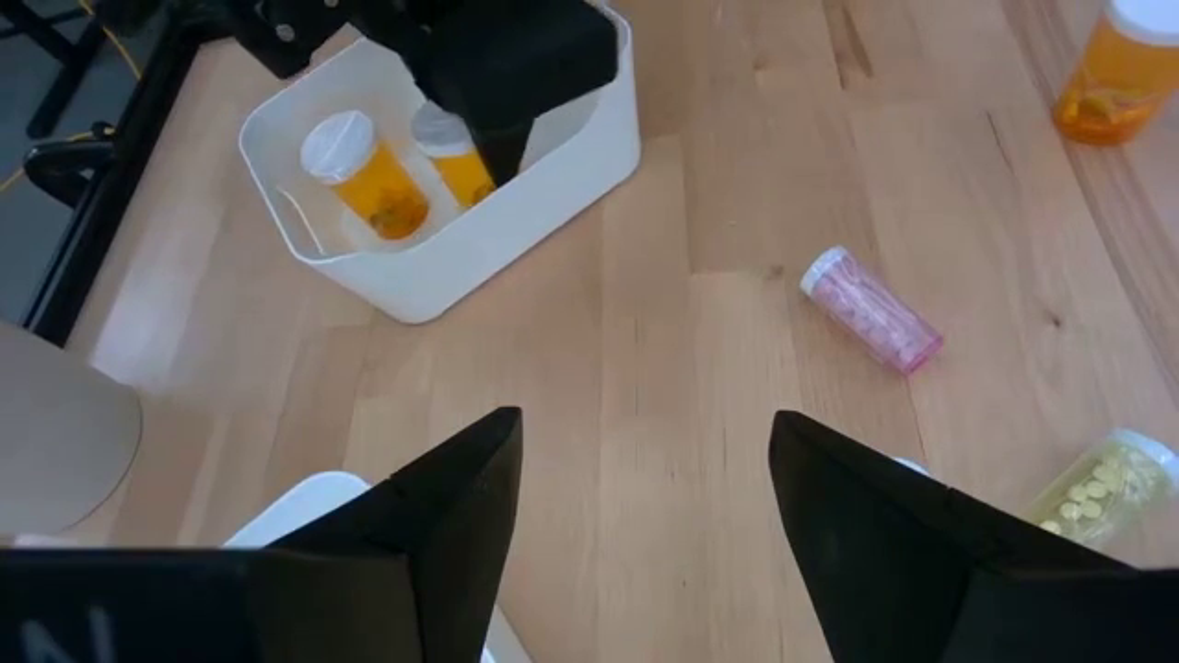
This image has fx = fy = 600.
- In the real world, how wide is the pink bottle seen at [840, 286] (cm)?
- About 2.3 cm.
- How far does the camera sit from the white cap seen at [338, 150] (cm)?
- About 32.1 cm.
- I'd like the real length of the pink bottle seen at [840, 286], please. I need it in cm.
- About 6.3 cm.
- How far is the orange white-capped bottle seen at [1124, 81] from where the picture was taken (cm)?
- About 26.3 cm.
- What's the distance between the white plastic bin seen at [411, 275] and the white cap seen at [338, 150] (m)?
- About 0.085 m.
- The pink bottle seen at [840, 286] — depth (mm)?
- About 270 mm.
